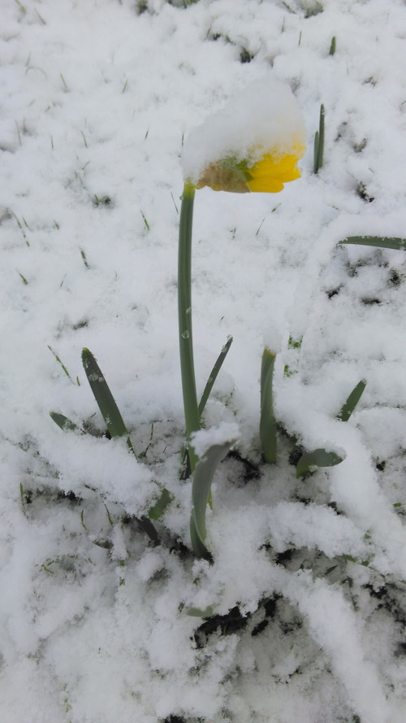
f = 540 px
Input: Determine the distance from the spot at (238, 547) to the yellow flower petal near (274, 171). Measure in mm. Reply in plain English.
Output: The 3D distance between the spot at (238, 547) and the yellow flower petal near (274, 171) comes to 283 millimetres.
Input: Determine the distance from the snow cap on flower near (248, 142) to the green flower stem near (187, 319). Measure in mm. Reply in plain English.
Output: The 3D distance between the snow cap on flower near (248, 142) and the green flower stem near (187, 319) comes to 99 millimetres.
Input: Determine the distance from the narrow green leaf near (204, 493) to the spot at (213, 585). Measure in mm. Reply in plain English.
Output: The 3D distance between the narrow green leaf near (204, 493) and the spot at (213, 585) comes to 112 millimetres.
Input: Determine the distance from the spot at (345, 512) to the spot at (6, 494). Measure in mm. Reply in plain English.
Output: The 3D distance between the spot at (345, 512) and the spot at (6, 494) comes to 287 millimetres.
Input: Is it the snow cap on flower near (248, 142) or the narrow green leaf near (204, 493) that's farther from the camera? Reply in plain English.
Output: Between the snow cap on flower near (248, 142) and the narrow green leaf near (204, 493), the one lying at greater depth is the narrow green leaf.
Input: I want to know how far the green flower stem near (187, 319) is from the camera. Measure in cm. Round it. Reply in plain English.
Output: The distance between the lens and the green flower stem near (187, 319) is 31 centimetres.
